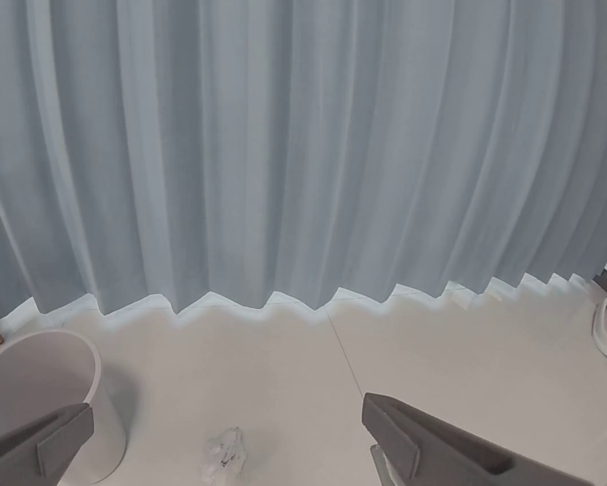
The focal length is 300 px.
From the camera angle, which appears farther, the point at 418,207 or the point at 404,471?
the point at 418,207

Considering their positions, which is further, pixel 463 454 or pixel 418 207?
pixel 418 207

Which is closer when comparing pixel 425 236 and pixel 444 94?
pixel 444 94

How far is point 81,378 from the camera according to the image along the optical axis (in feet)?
1.361

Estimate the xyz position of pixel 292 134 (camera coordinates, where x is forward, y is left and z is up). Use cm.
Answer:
(61.2, 1.6, 22.8)

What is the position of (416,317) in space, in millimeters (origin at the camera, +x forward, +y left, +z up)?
(881, -349, -219)

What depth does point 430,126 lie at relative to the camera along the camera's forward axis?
63.6cm

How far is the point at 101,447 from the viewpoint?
1.114ft

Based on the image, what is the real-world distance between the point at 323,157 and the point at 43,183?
668 millimetres

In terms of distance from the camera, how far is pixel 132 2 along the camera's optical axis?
15.74 inches

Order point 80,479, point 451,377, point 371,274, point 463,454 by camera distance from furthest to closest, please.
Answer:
point 371,274 > point 451,377 > point 80,479 > point 463,454

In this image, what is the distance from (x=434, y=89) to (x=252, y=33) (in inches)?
15.52

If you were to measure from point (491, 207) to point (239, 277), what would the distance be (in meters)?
0.716

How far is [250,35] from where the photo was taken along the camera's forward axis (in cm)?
47.5

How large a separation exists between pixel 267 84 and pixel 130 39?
0.293 meters

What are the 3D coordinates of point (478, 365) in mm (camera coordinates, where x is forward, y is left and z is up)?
(734, -489, -315)

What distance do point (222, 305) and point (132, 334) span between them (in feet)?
0.892

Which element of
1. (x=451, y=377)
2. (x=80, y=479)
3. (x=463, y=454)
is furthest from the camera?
(x=451, y=377)

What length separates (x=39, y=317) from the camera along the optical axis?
0.640 metres

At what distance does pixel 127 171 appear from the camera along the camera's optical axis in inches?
22.93

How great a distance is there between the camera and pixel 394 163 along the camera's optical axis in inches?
26.91

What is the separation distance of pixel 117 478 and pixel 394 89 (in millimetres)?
951

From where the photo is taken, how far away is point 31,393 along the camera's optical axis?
0.346 meters
